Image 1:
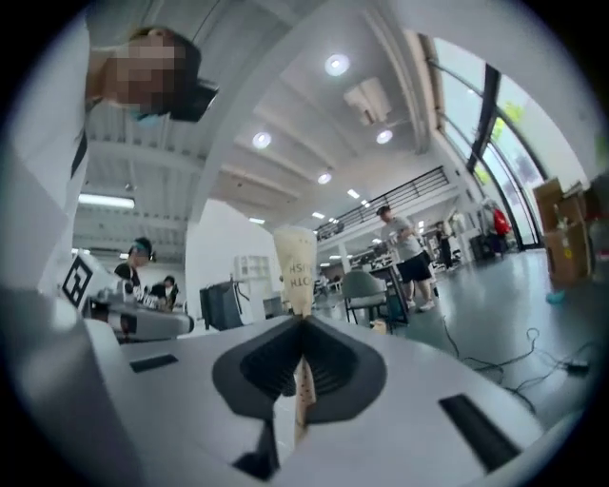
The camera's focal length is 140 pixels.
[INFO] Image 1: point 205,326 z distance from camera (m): 1.3
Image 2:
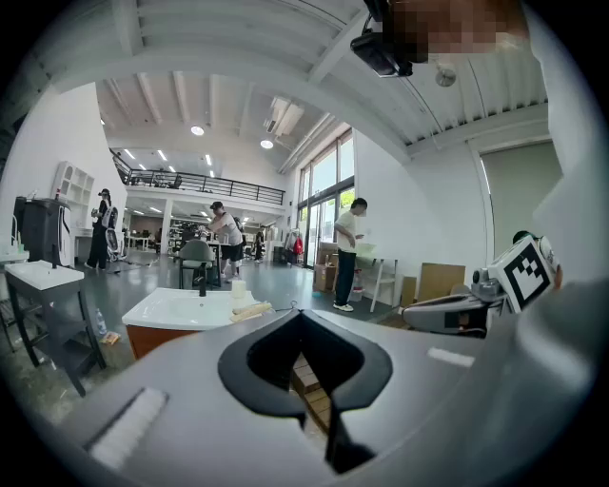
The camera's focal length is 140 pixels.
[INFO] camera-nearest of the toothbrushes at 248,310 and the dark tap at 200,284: toothbrushes
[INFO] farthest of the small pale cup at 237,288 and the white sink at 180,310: small pale cup
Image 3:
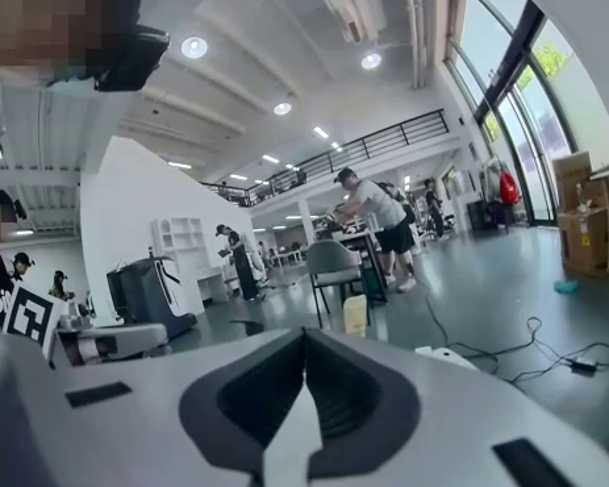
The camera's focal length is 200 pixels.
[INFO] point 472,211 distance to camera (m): 4.2
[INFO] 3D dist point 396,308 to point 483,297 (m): 0.8
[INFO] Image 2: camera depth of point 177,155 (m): 5.3
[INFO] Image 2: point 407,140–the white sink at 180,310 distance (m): 3.4
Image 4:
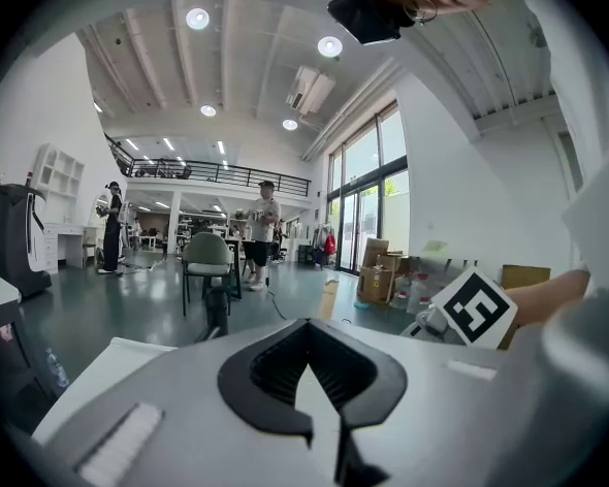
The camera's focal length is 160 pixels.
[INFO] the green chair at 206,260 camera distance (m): 1.2
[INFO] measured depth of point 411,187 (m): 2.4
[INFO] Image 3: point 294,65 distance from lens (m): 4.8
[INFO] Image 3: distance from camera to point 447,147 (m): 4.5
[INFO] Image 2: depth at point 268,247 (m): 7.2
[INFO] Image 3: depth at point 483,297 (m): 1.3
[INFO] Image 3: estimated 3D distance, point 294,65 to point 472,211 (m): 6.7
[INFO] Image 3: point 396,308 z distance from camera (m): 1.7
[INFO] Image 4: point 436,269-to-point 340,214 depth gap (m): 3.3
